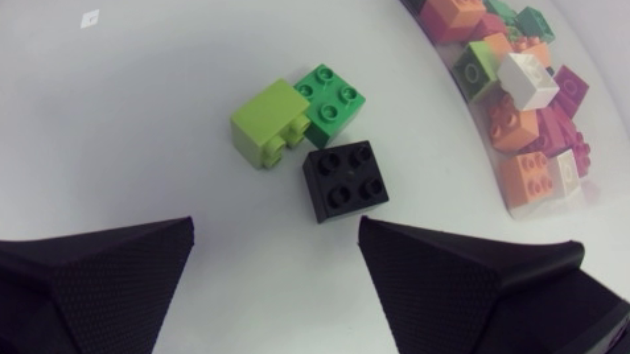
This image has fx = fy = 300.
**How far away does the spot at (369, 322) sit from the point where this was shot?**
The camera is 5.4 inches from the spot at (369, 322).

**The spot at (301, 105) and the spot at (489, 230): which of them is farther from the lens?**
The spot at (489, 230) sits farther back.

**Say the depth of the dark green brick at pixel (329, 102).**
It's roughly 5.7 inches from the lens.

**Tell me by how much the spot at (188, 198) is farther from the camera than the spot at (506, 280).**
Roughly 3.8 inches.

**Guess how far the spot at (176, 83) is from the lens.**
About 6.1 inches from the camera.

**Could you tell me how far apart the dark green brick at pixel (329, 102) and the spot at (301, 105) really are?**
That's roughly 0.8 inches.

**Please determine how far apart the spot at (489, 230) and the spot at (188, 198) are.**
Around 6.9 inches.

